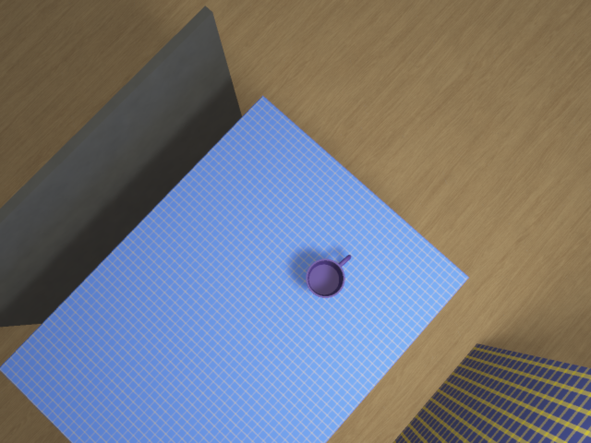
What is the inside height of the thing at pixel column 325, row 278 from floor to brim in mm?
58
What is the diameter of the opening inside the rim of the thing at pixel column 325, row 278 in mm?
73
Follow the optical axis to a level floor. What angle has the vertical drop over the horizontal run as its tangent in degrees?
82
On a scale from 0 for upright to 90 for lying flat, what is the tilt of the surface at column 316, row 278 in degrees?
90
